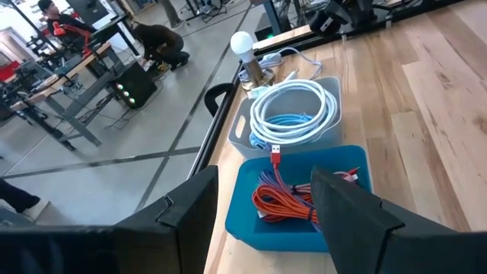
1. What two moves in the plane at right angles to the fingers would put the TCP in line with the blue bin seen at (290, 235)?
4 cm right and 16 cm down
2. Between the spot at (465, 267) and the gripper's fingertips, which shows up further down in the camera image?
The spot at (465, 267)
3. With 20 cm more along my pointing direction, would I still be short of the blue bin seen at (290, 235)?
No
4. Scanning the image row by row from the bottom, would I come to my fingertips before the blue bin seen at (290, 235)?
No
